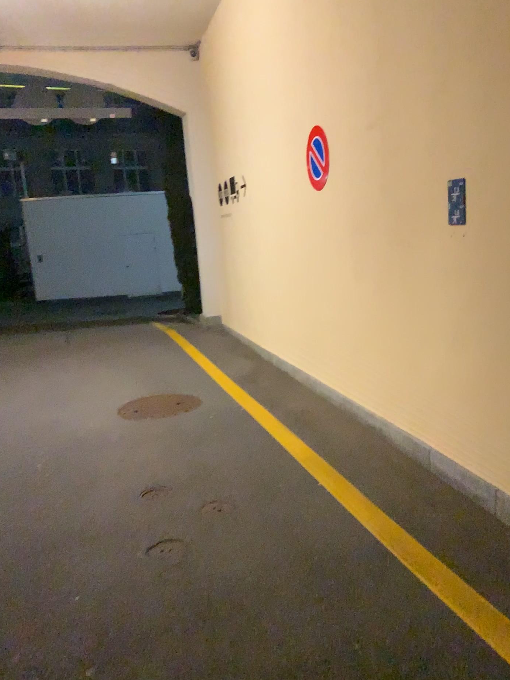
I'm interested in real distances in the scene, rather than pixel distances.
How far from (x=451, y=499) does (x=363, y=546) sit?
2.17ft

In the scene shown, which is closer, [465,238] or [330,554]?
[330,554]

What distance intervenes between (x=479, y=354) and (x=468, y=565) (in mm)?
1037

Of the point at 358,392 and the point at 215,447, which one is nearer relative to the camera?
the point at 215,447

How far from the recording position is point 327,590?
243cm

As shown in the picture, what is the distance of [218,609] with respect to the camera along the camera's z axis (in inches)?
93.1

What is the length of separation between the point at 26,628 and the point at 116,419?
2.63 m

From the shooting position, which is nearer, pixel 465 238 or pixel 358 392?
pixel 465 238

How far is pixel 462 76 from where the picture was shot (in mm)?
2773

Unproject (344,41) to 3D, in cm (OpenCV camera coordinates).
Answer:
(61, -205, 399)

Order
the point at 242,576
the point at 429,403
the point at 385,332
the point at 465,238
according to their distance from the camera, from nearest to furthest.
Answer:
the point at 242,576 < the point at 465,238 < the point at 429,403 < the point at 385,332

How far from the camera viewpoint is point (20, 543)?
3.03 metres

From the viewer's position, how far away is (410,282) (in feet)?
11.7

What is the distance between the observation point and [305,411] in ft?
15.5

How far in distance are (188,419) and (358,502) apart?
1.95 m

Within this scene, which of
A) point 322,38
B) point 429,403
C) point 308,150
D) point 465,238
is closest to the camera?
point 465,238

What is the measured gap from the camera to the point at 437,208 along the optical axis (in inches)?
125

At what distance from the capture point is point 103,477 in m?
3.77

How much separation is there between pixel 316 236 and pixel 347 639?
348cm

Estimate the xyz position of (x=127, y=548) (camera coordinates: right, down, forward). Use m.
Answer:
(-0.63, 1.03, 2.88)

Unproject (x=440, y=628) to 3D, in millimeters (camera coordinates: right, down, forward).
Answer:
(682, 1061, 2156)

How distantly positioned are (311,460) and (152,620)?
5.42 feet

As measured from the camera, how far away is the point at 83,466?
3.98 meters
